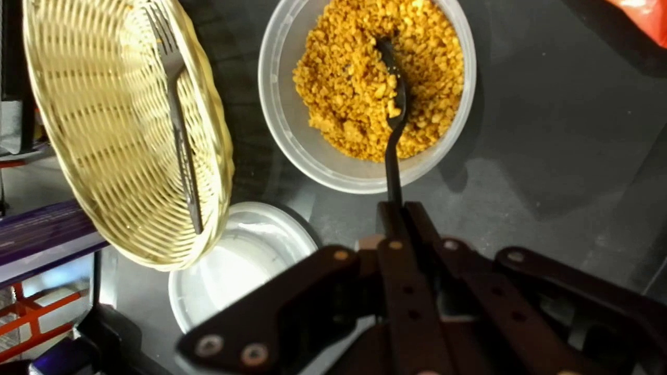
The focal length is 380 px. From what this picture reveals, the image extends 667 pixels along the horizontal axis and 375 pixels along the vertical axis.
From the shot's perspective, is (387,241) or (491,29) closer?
(387,241)

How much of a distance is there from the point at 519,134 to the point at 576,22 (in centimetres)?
5.9

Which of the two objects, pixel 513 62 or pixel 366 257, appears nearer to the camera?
pixel 366 257

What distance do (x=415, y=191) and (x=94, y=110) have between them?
0.262 metres

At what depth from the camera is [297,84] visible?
22.4 cm

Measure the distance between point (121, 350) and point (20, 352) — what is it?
1809mm

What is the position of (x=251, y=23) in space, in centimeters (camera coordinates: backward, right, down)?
(-26.3, -5.7, -11.3)

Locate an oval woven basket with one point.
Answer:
(226, 145)

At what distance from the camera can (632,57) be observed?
180 mm

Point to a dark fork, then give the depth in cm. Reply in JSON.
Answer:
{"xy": [179, 120], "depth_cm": 27.5}

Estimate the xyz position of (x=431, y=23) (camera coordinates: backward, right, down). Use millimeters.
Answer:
(-195, 50, -84)

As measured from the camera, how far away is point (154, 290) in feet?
1.258

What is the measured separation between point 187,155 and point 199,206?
0.038m

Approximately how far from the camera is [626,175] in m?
0.193

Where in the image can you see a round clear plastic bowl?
(333, 179)

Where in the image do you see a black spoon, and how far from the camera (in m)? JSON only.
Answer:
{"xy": [392, 161], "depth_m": 0.179}

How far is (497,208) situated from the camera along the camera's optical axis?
0.734ft

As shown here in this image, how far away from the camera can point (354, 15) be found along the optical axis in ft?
0.679

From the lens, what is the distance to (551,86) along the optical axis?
0.647 feet

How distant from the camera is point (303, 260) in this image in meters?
0.116

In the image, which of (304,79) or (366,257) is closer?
(366,257)

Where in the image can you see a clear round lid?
[292, 221]
